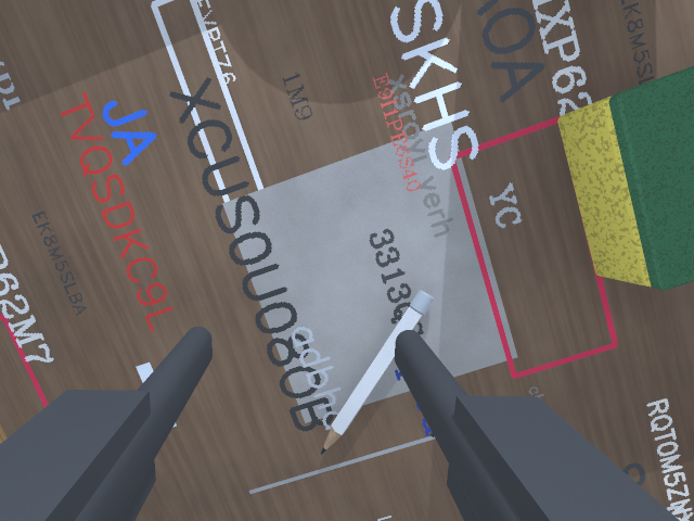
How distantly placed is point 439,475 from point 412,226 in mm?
157

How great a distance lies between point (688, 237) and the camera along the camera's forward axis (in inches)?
6.81

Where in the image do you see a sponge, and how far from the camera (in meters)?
(673,173), 0.168 meters

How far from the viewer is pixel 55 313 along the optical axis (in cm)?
18.4

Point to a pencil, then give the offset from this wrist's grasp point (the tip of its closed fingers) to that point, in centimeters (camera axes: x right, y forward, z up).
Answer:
(376, 368), offset (3.4, 5.9, -2.5)

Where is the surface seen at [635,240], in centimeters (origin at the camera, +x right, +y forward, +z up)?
(13.3, 17.9, 0.9)

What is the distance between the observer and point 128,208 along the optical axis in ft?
0.592

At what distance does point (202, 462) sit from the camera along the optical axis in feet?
0.675

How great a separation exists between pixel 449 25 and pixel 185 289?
0.202 m

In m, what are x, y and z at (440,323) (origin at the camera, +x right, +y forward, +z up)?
(0.052, 0.209, -0.037)

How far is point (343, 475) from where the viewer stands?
0.216m

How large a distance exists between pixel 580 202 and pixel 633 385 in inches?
4.58

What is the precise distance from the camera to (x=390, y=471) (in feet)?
0.718

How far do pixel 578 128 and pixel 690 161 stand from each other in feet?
0.145

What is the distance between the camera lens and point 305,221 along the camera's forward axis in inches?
7.56

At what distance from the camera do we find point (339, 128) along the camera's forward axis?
0.615ft
